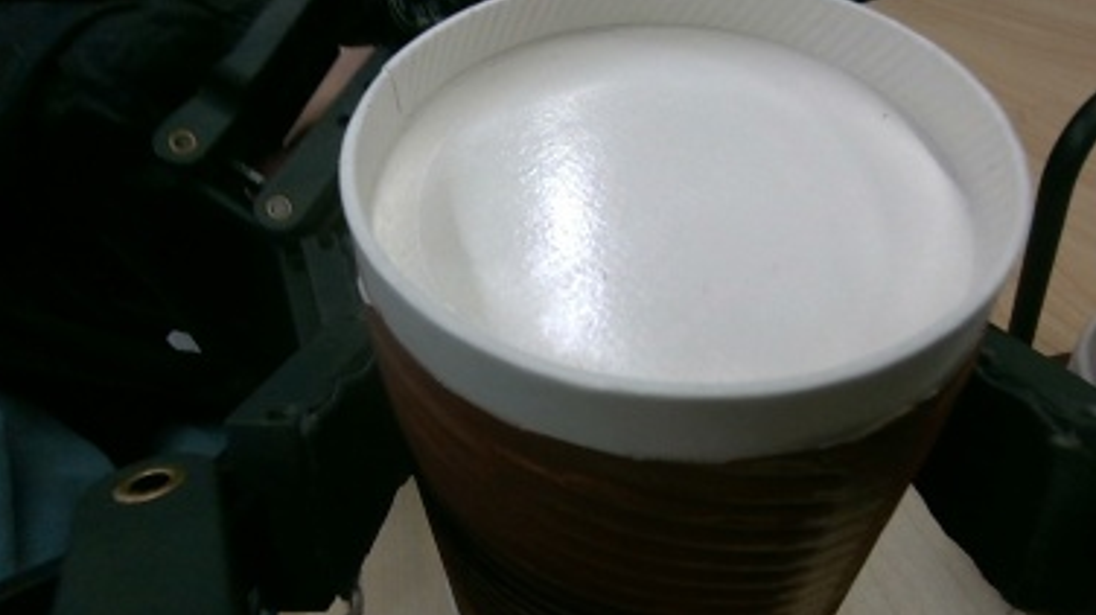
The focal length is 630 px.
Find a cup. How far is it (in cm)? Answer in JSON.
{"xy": [686, 190], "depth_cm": 7.4}
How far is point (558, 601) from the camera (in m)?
0.070
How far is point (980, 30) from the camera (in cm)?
42.7
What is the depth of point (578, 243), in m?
0.069
